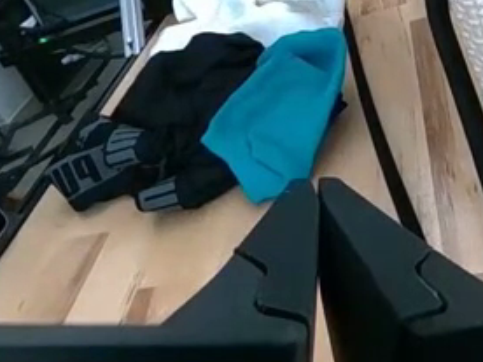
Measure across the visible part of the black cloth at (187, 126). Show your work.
Actual span ≈ 15.4 cm
Opposite edges: (123, 193), (263, 49)
Apparent span = √((263 − 123)² + (193 − 49)²) = 201 px
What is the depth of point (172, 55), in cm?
45.5
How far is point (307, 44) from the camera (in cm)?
40.3
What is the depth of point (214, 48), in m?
0.46
